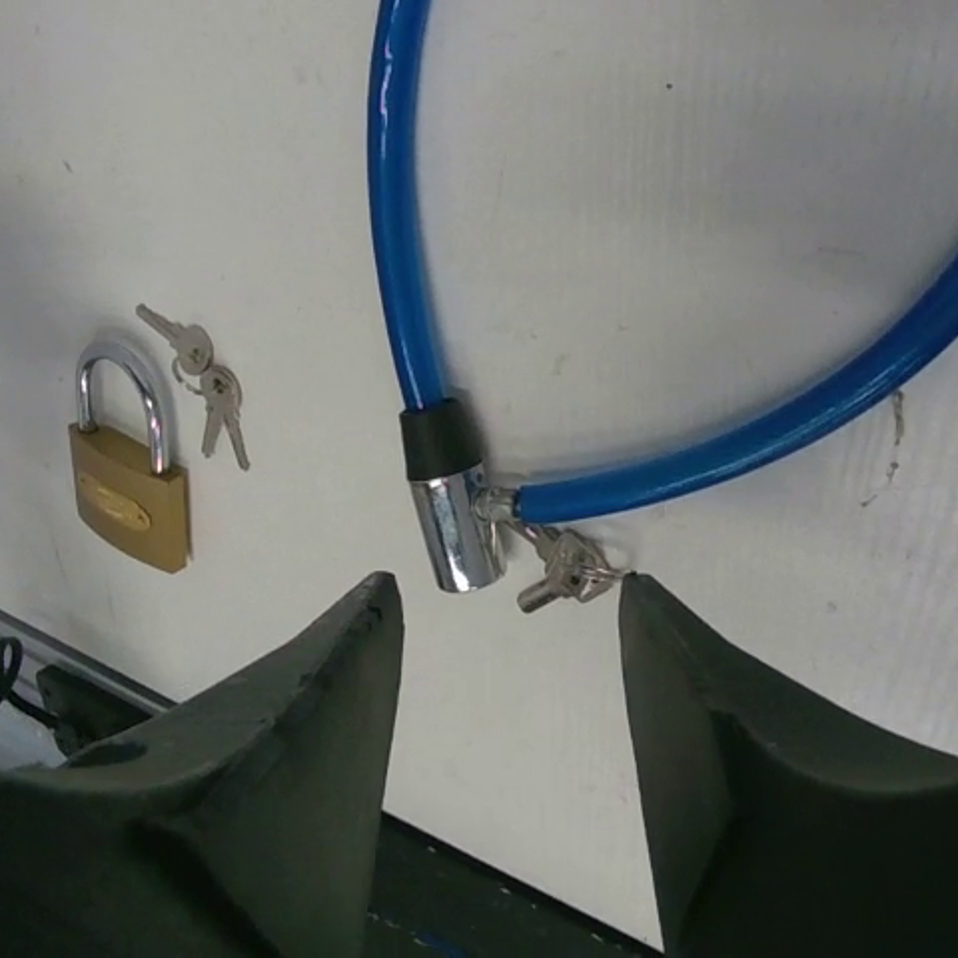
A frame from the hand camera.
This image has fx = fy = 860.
### If someone looks at a mirrored copy of this photo, which side, right or left, should they search for the padlock? Format: JSON
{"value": "right"}

### Turning the picture 90 degrees clockwise into portrait, which half would hold the padlock, the top or bottom? Format: JSON
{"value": "top"}

